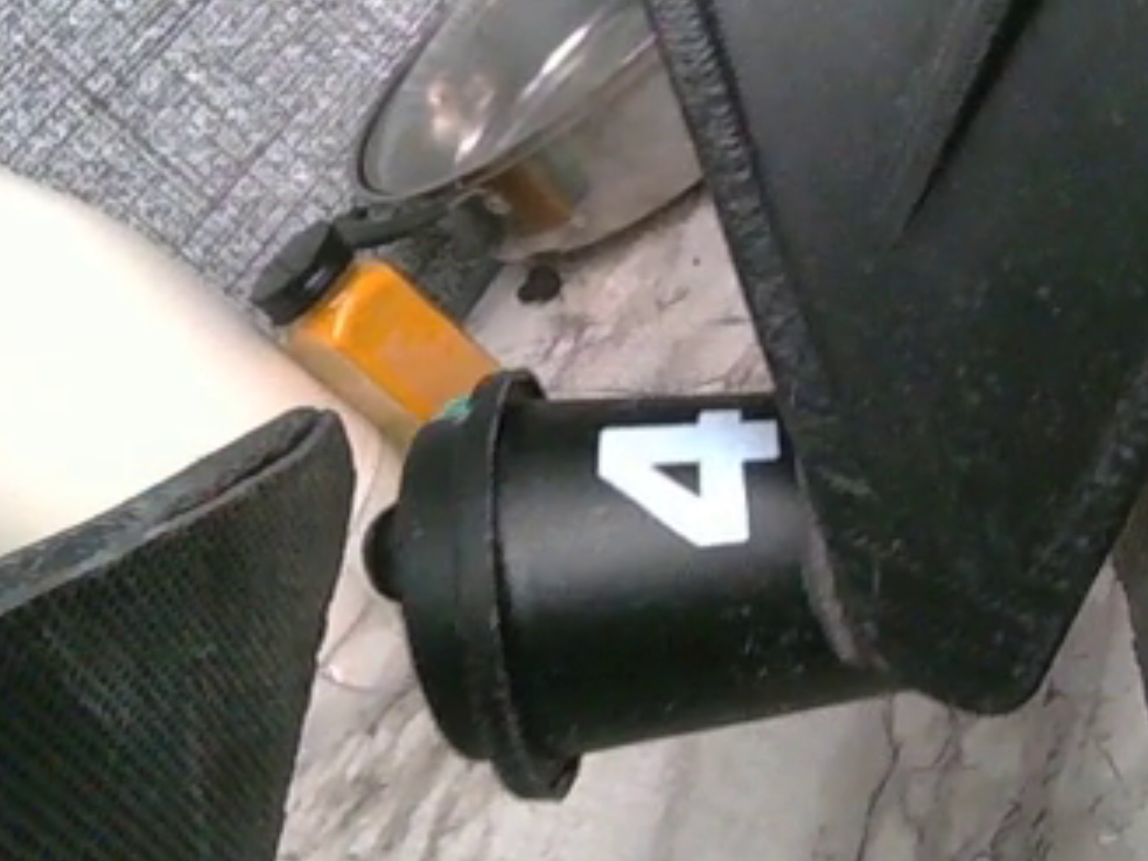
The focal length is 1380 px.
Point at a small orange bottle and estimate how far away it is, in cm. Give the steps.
Pixel: (355, 316)
Endpoints: (323, 384), (412, 284)
Span in the image = √((412 - 323)² + (384 - 284)²) = 134 px
Actual span ≈ 5.2 cm
Depth = focal length × actual span / span in the image = 1380 × 5.2 / 134 = 53.6 cm
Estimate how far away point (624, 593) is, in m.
0.106
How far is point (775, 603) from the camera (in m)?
0.106
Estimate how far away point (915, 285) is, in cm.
9.9
